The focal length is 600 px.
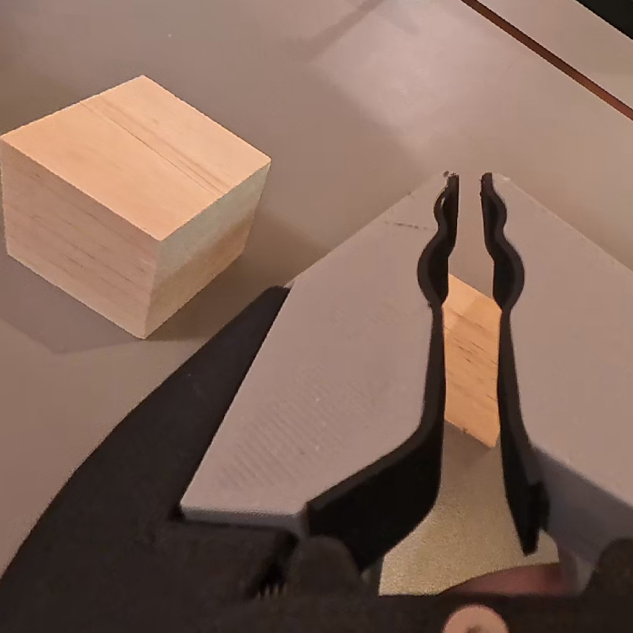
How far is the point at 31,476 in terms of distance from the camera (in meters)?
0.186

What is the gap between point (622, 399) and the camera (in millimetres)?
71

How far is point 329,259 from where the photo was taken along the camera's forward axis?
105mm

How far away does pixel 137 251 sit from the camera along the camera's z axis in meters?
0.181

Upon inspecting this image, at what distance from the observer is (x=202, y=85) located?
292 millimetres

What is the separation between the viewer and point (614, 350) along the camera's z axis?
0.078m

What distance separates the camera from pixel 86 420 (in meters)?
0.197
